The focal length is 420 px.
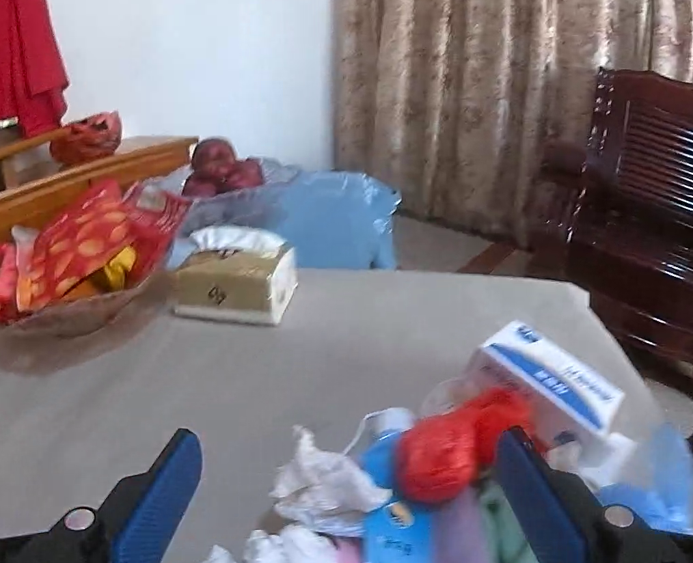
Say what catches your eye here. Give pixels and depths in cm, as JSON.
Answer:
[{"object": "tissue box", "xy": [236, 281], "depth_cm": 40.0}, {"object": "blue card", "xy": [401, 542], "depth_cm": 19.0}, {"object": "red plastic wad", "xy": [445, 451], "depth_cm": 20.4}, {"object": "blue-white box", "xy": [545, 385], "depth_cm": 23.7}, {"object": "grey table", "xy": [7, 431], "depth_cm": 25.7}]

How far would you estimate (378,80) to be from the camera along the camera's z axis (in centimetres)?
211.9

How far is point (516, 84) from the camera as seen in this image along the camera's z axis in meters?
1.74

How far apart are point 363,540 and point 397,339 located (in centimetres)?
23.4

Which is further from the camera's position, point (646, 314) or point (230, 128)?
point (230, 128)

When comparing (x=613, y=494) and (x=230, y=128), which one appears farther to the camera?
(x=230, y=128)

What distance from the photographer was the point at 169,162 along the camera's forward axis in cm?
128.3

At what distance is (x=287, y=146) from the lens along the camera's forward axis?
2314 mm

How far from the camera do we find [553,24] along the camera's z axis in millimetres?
1507

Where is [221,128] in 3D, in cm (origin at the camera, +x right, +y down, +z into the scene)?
(-61.2, -76.7, 191.6)

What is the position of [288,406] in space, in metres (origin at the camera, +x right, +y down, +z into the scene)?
(-0.045, 0.097, 0.315)

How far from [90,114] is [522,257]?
6.511 feet

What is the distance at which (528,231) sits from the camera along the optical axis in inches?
76.01

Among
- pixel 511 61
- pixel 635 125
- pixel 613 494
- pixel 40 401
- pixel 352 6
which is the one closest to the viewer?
pixel 613 494

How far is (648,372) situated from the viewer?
3.504ft

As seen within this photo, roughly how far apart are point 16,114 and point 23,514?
119.9cm

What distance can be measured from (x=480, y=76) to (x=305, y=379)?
196.4cm

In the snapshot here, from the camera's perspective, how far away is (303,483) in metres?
0.20
